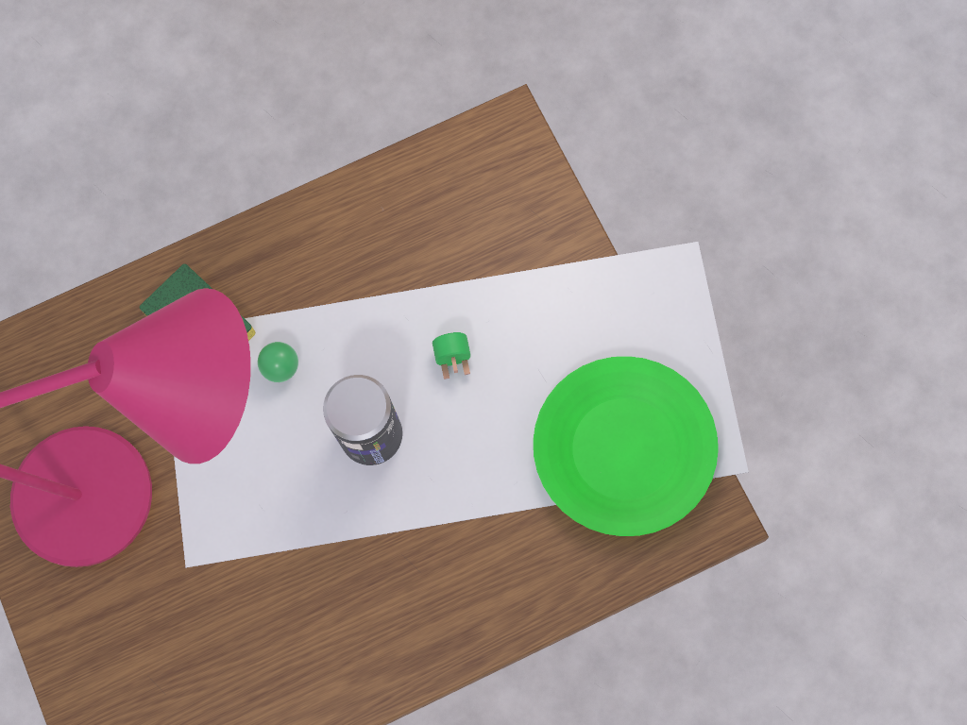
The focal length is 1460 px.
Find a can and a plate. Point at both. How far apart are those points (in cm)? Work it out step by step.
Can: pixel (363, 419), depth: about 140.4 cm
Plate: pixel (625, 446), depth: about 150.5 cm
Offset in the image plane: about 26.4 cm
Depth offset = 150.5 - 140.4 = 10.1 cm
Distance = sqrt(offset in the image plane^2 + depth offset^2) = sqrt(26.4^2 + 10.1^2) = 28.3 cm
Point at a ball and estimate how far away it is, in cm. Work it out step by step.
Location: (278, 362)
Edge pixels: (278, 342), (278, 381)
Apparent size = 381 - 342 = 39 px
True size: about 4.1 cm
Distance = focal length * true size / apparent size = 1460 * 4.1 / 39 = 153.5 cm
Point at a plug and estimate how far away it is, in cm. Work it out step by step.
Location: (451, 352)
Edge pixels: (448, 333), (456, 372)
Apparent size = sqrt((456 - 448)^2 + (372 - 333)^2) = 40 px
True size: about 4.1 cm
Distance = focal length * true size / apparent size = 1460 * 4.1 / 40 = 149.6 cm
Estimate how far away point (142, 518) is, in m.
1.498
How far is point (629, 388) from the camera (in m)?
1.517
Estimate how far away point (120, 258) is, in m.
2.269
